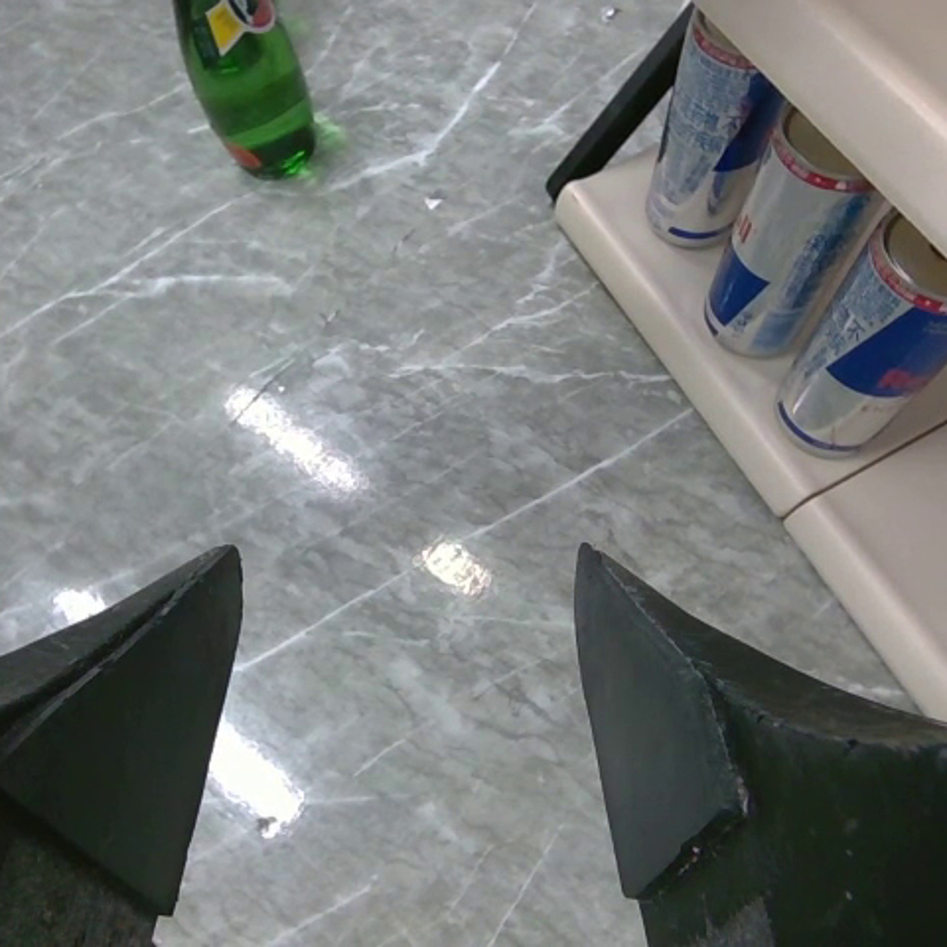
How far should the hand move laterally to line up with the silver can at pixel <721, 117>? In cm, please. Use signs: + is left.
-13.7

how far to the green bottle at pixel <233, 40> from the fingertips
In cm, please.
40.1

Along the line the hand is pointing, how far ahead of the fingertips does the silver can at pixel <721, 117> lie? In cm, please.
27.3

